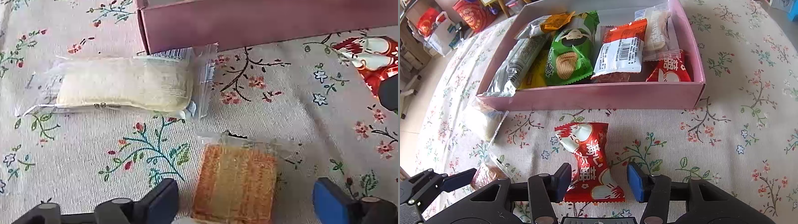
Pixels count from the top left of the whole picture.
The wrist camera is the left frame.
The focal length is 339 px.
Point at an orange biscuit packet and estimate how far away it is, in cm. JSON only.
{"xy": [232, 190], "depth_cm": 14.4}
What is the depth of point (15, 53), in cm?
21.4
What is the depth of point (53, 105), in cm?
18.8
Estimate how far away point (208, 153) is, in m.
0.154
